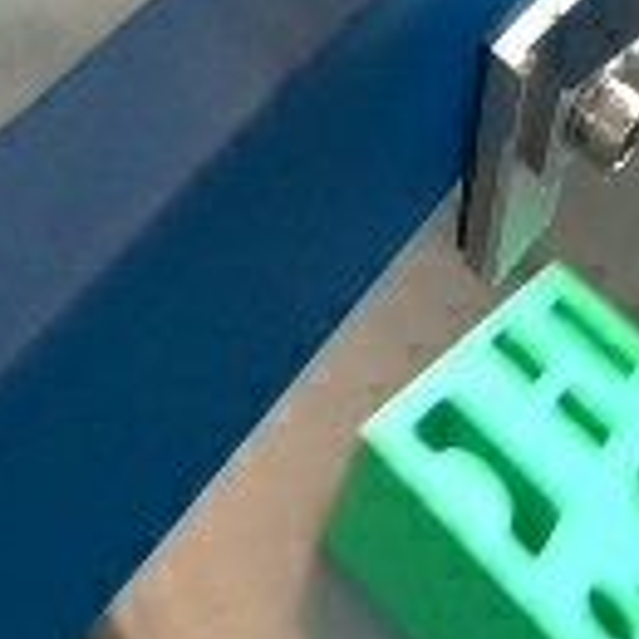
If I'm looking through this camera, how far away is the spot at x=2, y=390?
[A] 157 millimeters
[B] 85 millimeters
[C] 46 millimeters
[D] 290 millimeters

B

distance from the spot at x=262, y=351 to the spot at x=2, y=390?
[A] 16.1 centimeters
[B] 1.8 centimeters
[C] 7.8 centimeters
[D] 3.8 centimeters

D

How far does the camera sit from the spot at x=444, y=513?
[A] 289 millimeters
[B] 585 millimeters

A

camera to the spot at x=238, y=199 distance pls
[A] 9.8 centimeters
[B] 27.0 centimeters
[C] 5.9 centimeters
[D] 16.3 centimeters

A

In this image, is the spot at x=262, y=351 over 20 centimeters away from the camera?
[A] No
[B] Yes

A

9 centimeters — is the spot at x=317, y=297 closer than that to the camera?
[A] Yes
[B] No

B

